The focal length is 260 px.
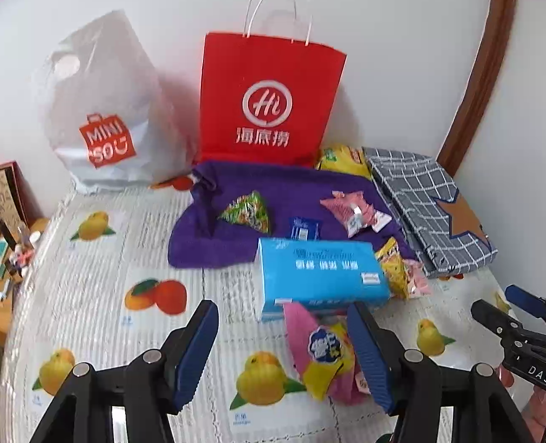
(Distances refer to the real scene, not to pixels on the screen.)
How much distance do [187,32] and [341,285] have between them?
0.515m

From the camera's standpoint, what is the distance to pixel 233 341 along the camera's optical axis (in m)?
0.267

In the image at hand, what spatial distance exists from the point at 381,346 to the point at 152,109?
41.6 cm

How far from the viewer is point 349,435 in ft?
0.636

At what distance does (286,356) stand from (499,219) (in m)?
0.666

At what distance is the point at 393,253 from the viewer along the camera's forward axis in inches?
12.88

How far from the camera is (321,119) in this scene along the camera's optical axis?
0.435 m

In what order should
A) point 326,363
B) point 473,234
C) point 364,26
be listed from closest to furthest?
point 326,363
point 364,26
point 473,234

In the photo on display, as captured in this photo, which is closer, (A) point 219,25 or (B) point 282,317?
(B) point 282,317

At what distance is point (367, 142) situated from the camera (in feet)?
2.052

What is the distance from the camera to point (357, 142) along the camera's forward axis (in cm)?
62.2

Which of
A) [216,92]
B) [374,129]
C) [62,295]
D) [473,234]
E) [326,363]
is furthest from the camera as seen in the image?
[374,129]

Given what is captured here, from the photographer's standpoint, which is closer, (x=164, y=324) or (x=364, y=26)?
(x=164, y=324)

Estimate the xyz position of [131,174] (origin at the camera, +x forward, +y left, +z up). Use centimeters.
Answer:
(40.4, 25.0, 8.6)

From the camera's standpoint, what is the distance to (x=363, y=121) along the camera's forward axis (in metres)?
0.583

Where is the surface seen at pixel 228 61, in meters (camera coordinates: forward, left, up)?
(0.347, 0.072, 0.254)

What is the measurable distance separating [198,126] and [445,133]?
0.692 m

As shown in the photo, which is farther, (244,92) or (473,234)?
(473,234)

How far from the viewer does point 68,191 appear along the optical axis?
1.314 ft

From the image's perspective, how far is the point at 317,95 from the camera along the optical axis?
0.404m

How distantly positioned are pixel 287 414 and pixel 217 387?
0.077m

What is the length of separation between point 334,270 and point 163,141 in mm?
340

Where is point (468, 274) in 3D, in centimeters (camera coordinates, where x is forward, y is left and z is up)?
(40.7, -39.8, -10.1)
